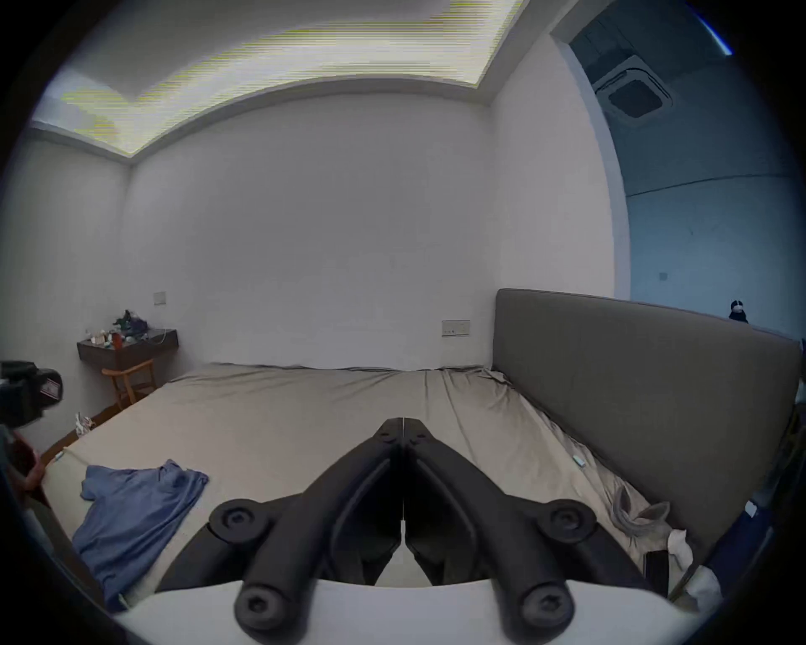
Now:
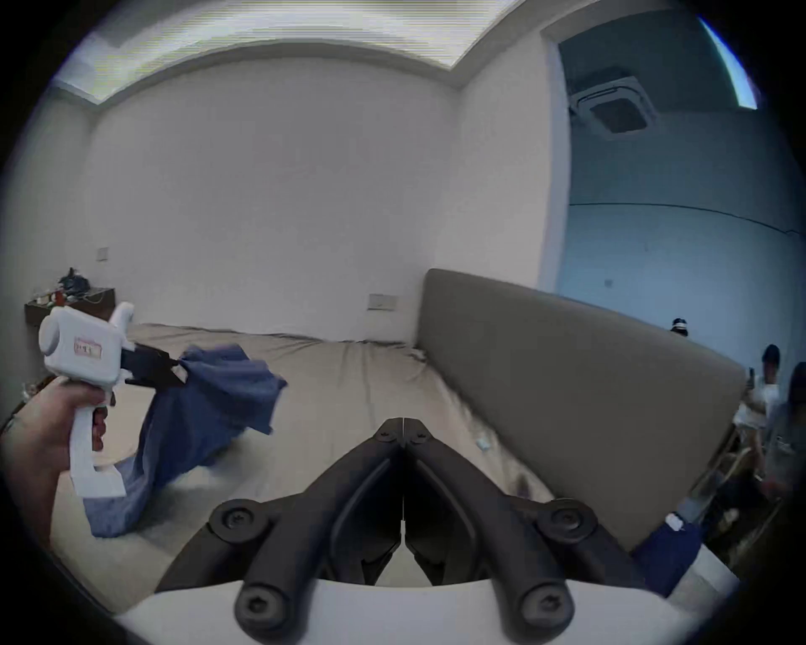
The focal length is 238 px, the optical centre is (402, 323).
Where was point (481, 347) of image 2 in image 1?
[568, 363]
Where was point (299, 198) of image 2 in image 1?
[361, 232]
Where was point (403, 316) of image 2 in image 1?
[478, 340]
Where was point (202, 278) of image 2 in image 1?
[271, 317]
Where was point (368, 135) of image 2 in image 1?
[418, 162]
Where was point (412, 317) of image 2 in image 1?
[486, 339]
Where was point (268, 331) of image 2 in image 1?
[343, 366]
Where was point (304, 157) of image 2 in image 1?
[360, 191]
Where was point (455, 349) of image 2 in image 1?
[539, 368]
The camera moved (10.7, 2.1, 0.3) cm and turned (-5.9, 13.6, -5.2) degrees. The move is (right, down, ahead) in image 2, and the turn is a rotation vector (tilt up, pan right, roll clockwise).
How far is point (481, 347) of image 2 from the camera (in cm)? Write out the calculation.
Match in image 1: (568, 363)
Lens distortion: too large to triangulate
Estimated depth ≈ 85.8 cm
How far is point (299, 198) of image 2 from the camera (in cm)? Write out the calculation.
Match in image 1: (361, 232)
Lens distortion: too large to triangulate
Estimated depth ≈ 112.5 cm
